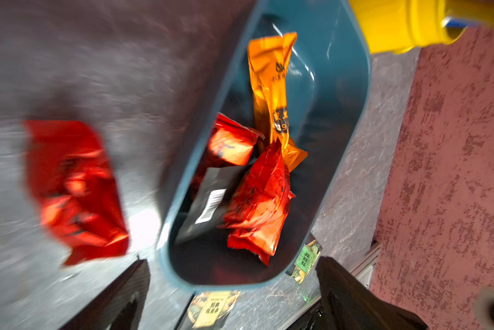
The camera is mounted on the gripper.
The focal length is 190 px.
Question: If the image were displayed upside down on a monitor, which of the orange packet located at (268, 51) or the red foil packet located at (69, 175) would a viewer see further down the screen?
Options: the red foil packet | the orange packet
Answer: the orange packet

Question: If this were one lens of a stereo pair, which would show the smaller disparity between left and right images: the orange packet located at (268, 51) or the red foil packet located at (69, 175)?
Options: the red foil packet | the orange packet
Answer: the orange packet

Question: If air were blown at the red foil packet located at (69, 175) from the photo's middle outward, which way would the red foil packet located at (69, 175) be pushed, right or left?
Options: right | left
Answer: left

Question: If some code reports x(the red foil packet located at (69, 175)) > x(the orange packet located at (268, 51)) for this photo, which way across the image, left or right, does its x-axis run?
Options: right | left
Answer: left

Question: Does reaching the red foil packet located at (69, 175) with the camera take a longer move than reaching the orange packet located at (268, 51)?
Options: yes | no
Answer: no

